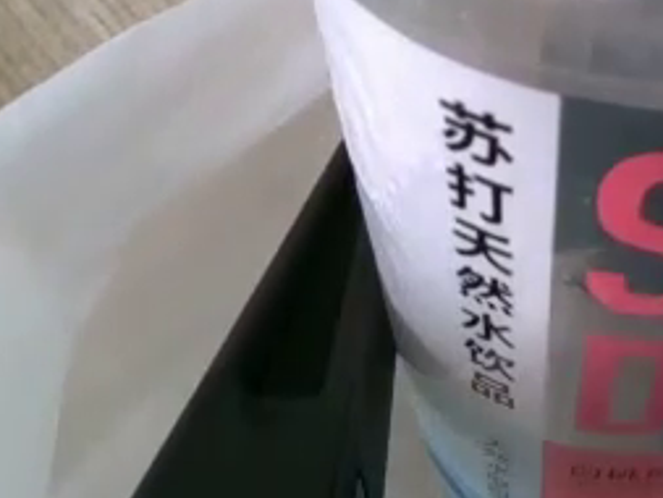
Question: I'm checking: the spot at pixel (x=200, y=182) further than 130 millimeters from the camera?
Answer: Yes.

Question: From this vantage point, how far off is the spot at pixel (x=171, y=273)? Give it in mm.
Answer: 187 millimeters.

Question: Check if the spot at pixel (x=216, y=480) is closer to camera than the spot at pixel (x=221, y=72).
Answer: Yes.

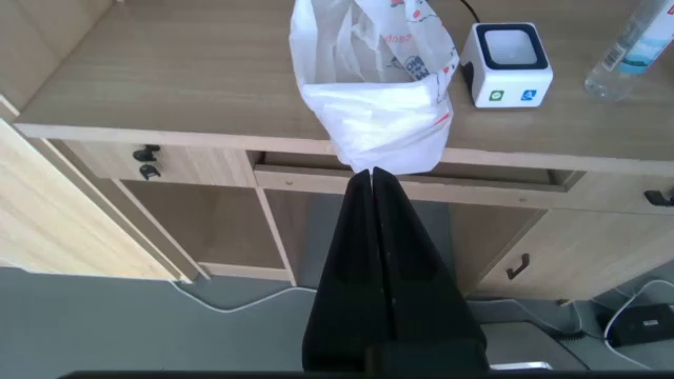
Question: I'm checking: the spot at pixel (x=38, y=71) further than 200 millimeters from the camera?
Answer: Yes.

Question: From this vantage point, how far off is the scanner near (x=509, y=63)? Give it in mm.
Answer: 438 millimeters.

Question: Check if the shopping bag near (x=374, y=116) is closer to camera than the spot at pixel (x=378, y=65).
Answer: Yes.

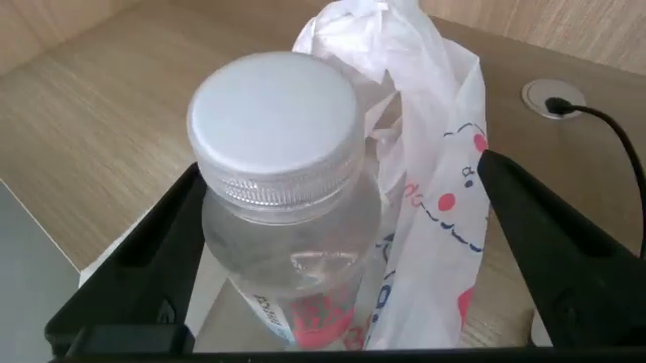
Question: I'm checking: the spot at pixel (x=542, y=79) further than 800 millimeters from the camera?
Answer: No.

Question: From this vantage point, how far off is the spot at pixel (x=169, y=22)? Give it in mm.
Answer: 471 millimeters.

Question: Check if the spot at pixel (x=88, y=86) is closer to camera than the spot at pixel (x=472, y=105).
Answer: No.

